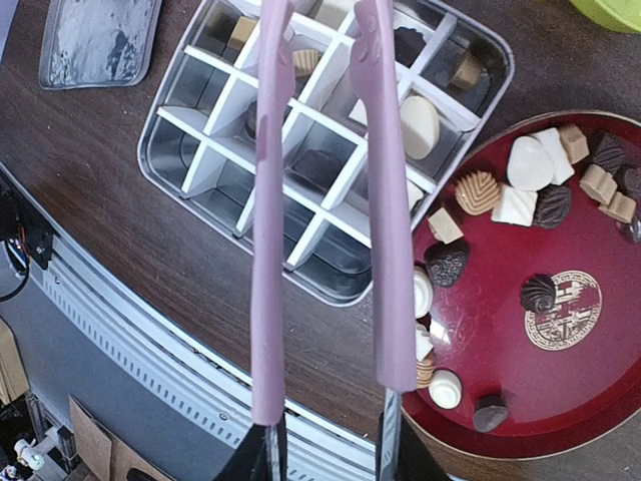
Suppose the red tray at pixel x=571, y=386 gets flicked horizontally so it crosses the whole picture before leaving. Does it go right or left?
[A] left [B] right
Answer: A
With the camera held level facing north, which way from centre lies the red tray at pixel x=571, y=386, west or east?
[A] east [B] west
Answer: A
